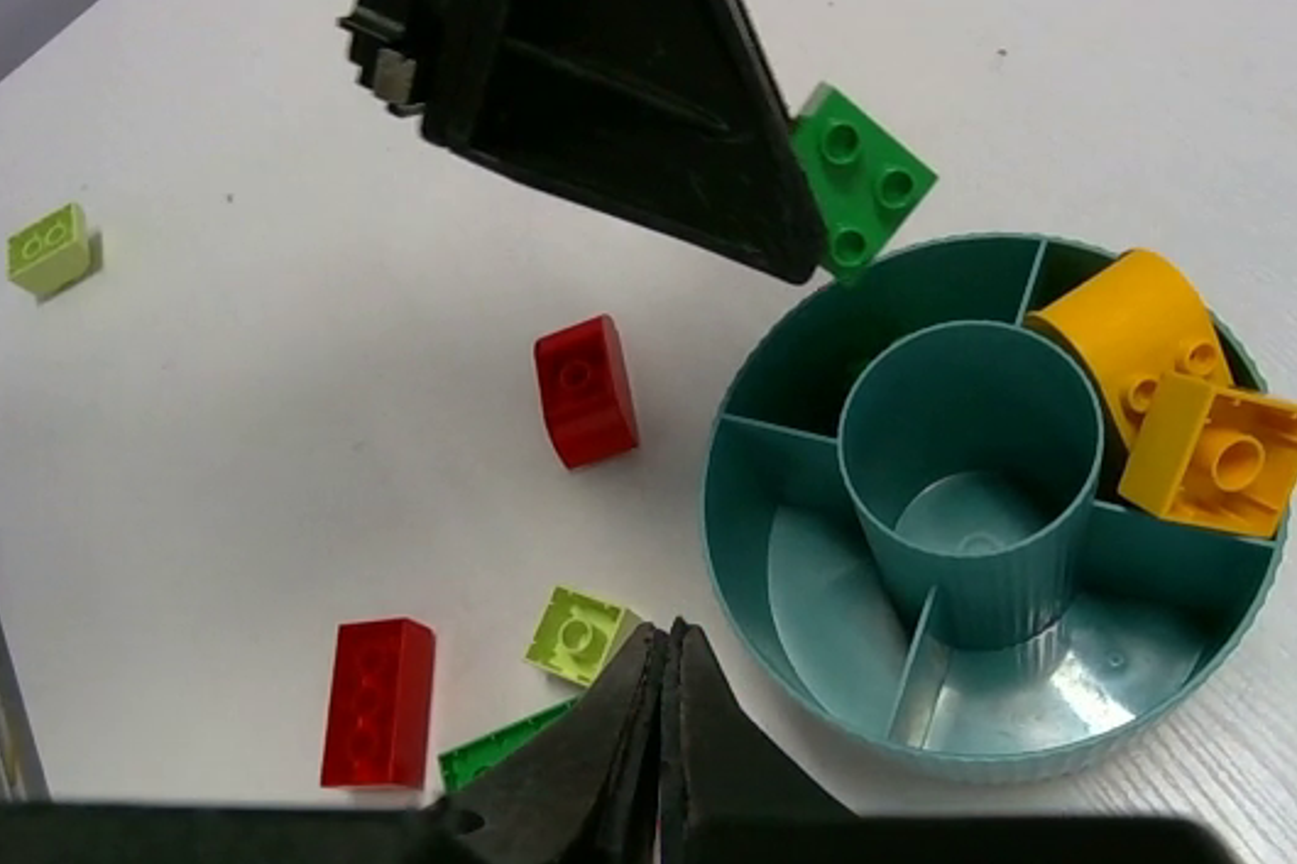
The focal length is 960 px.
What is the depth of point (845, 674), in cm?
31.6
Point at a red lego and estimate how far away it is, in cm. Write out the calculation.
Pixel: (588, 402)
Edges: (571, 327), (598, 461)
Span in pixels = √((598 - 571)² + (461 - 327)²) = 137 px
Actual span ≈ 5.7 cm
Depth = focal length × actual span / span in pixels = 960 × 5.7 / 137 = 39.9 cm
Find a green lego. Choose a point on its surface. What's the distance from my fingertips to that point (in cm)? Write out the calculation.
Where the fingertips would meet: at (669, 647), depth ≈ 14.9 cm
Green lego: at (50, 255), depth ≈ 52.4 cm
Forward = object depth - fingertip depth = 52.4 - 14.9 = 37.5 cm
Right of the fingertips ≈ -35.9 cm
Down from the fingertips ≈ -17.4 cm
Straight-line distance = √(forward² + right² + down²) = √(37.5² + (-35.9)² + (-17.4)²) = 54.8 cm
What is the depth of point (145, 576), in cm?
45.3
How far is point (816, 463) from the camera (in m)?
0.283
